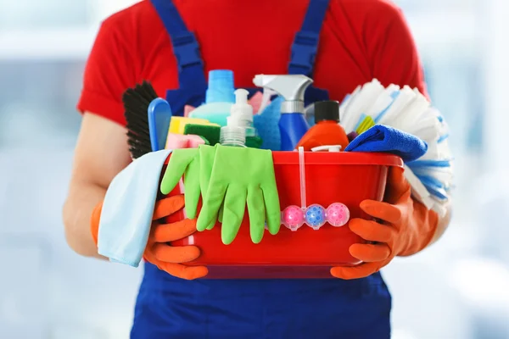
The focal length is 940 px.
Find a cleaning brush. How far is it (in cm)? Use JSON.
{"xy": [138, 118], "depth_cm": 147.4}
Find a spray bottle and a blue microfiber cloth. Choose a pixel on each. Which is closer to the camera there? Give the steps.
Spray bottle: pixel (288, 106), depth ≈ 143.4 cm
Blue microfiber cloth: pixel (131, 209), depth ≈ 129.2 cm
Compare the depths: 129.2 < 143.4
Answer: blue microfiber cloth
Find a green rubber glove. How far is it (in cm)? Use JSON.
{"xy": [240, 190], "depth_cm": 122.1}
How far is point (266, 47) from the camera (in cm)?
166.8
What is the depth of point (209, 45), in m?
1.67
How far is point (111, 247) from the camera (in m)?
1.31
